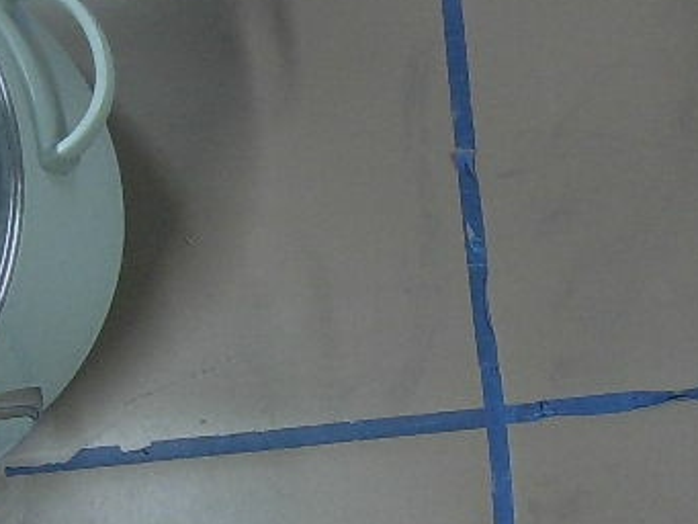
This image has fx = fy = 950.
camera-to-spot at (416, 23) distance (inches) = 19.0
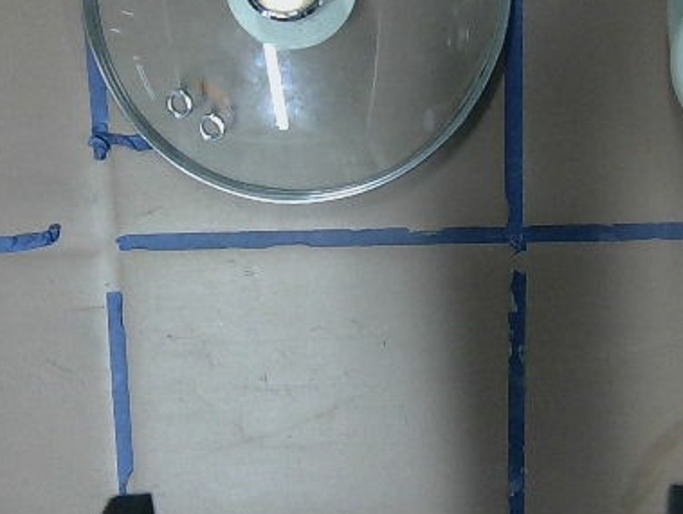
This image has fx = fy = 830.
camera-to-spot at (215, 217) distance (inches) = 19.3
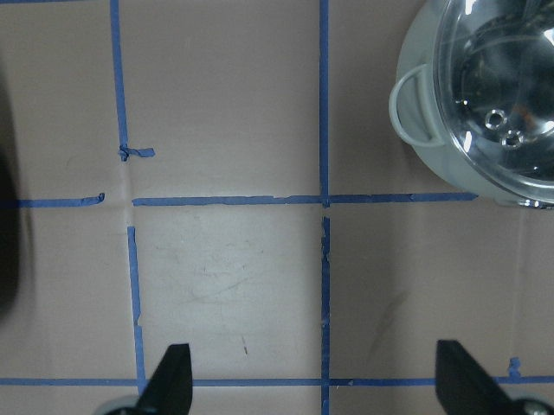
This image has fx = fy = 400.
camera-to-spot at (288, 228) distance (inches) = 19.3
